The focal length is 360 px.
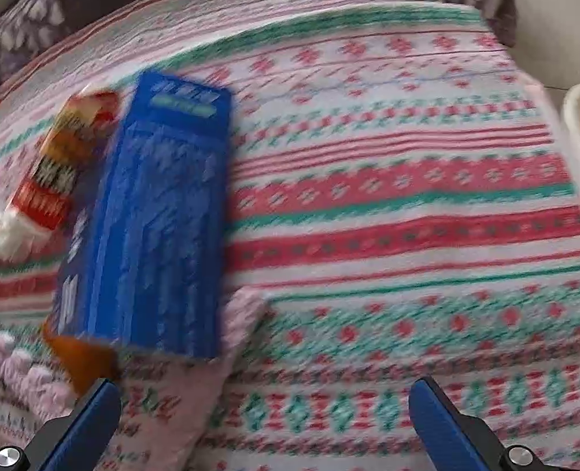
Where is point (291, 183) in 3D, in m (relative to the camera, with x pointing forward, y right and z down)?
(0.171, 0.001, -0.025)

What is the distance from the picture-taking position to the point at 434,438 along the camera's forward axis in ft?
0.280

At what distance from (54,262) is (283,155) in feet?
0.536

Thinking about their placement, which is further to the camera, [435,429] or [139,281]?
[139,281]

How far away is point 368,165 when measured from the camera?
16.3 centimetres

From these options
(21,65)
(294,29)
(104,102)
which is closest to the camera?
(104,102)

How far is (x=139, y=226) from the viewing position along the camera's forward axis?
0.446ft

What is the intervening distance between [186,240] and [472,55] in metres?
0.191

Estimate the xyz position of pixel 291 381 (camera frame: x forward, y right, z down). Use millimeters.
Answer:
(135, 1, 59)

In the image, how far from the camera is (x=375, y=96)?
0.179 meters

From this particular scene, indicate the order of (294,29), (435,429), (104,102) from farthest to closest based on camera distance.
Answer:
(294,29), (104,102), (435,429)

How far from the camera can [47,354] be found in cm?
17.4

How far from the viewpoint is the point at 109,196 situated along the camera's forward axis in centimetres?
13.7

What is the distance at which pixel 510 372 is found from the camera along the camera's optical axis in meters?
0.112

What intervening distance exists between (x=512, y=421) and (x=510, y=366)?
0.022 m

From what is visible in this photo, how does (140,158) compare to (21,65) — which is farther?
(21,65)

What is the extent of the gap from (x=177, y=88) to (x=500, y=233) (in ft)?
0.567

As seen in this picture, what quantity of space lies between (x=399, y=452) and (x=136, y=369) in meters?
0.126

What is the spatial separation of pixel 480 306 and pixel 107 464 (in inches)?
7.57

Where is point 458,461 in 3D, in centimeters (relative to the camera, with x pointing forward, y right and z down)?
(7.0, 4.5, 5.5)

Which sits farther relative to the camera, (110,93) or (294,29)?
(294,29)

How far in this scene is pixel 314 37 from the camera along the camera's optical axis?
204 mm

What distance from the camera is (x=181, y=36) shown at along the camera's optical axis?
9.87 inches
